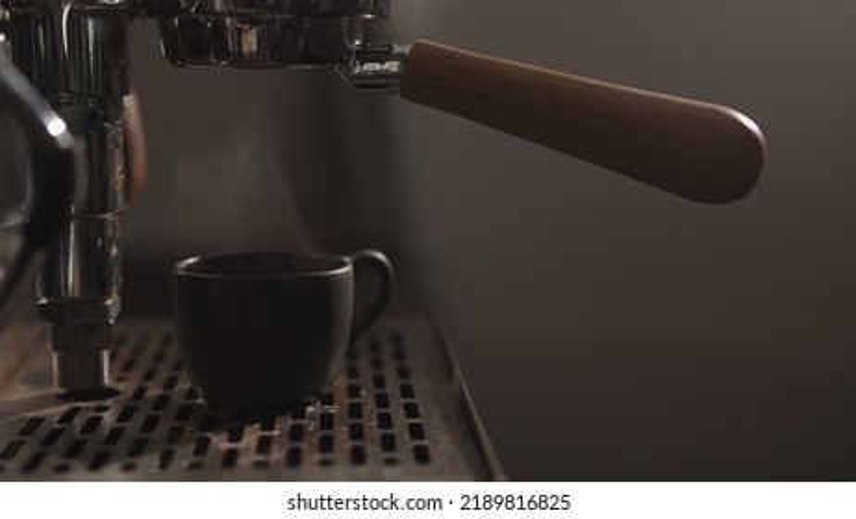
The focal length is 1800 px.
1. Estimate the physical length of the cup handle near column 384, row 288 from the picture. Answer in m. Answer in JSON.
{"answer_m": 0.035}
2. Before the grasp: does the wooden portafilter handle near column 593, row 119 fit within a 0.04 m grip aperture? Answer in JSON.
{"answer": true}
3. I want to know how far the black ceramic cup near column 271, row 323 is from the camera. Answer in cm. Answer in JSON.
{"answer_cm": 63.5}
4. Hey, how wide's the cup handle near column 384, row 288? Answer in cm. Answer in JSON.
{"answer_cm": 1.5}
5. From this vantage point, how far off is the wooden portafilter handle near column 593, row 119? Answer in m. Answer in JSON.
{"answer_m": 0.599}
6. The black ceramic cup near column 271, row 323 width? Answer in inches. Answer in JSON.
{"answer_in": 2.3}
